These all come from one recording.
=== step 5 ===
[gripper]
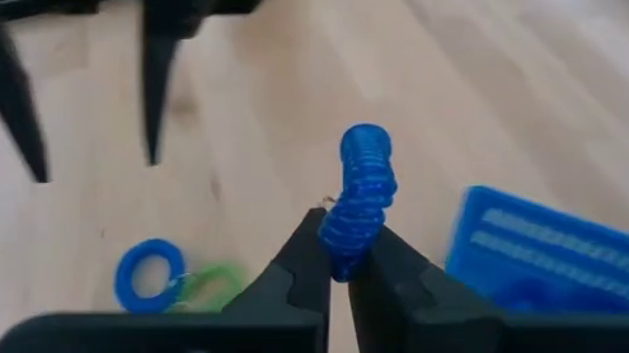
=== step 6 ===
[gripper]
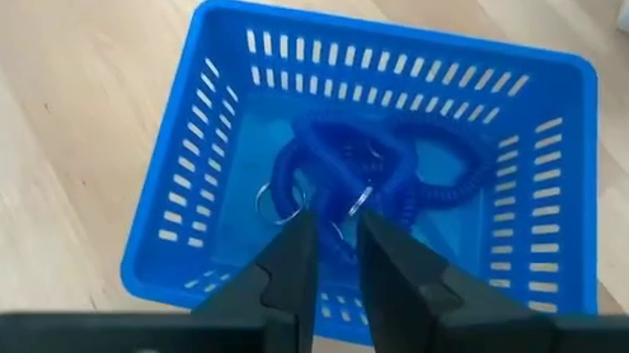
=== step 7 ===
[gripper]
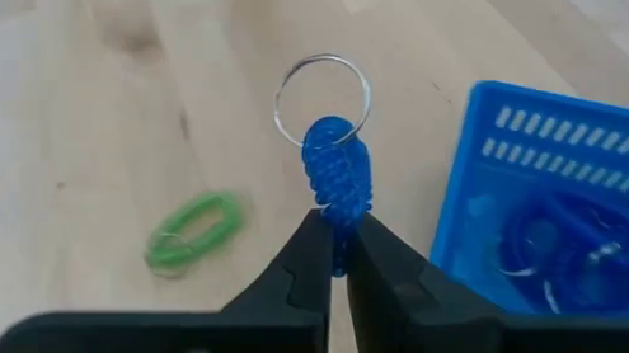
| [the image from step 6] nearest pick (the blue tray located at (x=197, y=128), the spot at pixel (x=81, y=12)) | The blue tray located at (x=197, y=128) |
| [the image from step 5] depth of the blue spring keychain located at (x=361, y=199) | 8.2 cm |
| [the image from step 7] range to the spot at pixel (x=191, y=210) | 23.9 cm |
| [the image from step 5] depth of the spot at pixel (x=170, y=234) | 29.0 cm |
